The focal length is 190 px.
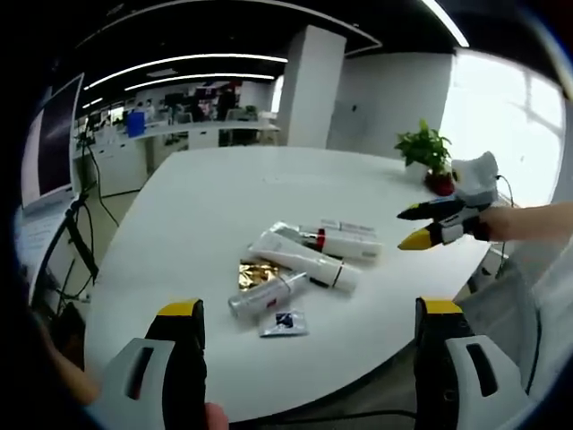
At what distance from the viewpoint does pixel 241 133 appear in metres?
2.875

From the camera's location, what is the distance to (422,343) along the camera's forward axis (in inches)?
2.29

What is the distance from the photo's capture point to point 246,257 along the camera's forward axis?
1.033ft

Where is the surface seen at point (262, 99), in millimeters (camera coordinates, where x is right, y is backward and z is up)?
(-1292, -4873, 3711)

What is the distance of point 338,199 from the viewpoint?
0.579 meters

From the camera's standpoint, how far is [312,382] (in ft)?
0.514

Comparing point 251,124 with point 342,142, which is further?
point 342,142

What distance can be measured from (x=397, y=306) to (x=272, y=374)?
0.709ft

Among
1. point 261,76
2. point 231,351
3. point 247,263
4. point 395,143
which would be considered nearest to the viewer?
point 231,351

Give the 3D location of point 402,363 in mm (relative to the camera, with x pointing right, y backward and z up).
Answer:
(134, -179, -195)

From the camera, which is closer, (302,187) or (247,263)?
(247,263)

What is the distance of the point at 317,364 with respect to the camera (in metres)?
0.179

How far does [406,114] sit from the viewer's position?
210.3cm

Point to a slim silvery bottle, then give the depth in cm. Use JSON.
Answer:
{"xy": [266, 297], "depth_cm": 22.3}

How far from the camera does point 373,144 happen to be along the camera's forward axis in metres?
2.733

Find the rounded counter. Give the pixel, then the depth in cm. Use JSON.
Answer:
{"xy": [214, 198], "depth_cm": 47.1}

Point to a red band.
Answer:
[320, 239]

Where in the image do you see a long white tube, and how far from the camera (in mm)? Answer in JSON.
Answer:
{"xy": [303, 262], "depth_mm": 293}

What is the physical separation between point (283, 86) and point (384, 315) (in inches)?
128.33

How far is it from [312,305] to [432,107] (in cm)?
273.5

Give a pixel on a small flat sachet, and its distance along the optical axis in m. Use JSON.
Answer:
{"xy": [281, 323], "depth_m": 0.219}

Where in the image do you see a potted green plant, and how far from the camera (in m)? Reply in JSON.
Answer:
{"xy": [425, 151], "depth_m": 0.815}

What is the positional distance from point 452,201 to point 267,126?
2.620 meters
